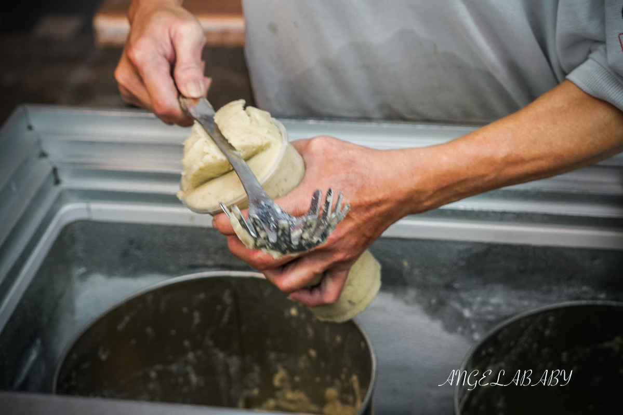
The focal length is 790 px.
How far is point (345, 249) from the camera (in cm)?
73.1
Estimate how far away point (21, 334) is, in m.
0.81
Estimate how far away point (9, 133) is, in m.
0.87
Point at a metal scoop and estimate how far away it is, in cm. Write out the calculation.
Position in the image: (264, 206)
Edges: (179, 97), (315, 245)
Size in pixels = √((315 − 179)² + (245 − 97)²) = 201 px
Real size ≈ 16.3 cm
Distance from the camera = focal length × real size / size in pixels = 790 × 16.3 / 201 = 64.1 cm
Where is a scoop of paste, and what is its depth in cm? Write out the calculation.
Position in the image: (236, 132)
Edges: (182, 173), (268, 113)
Size in pixels = √((268 − 182)² + (173 − 113)²) = 105 px
Real size ≈ 9.2 cm
Distance from the camera = focal length × real size / size in pixels = 790 × 9.2 / 105 = 69.2 cm
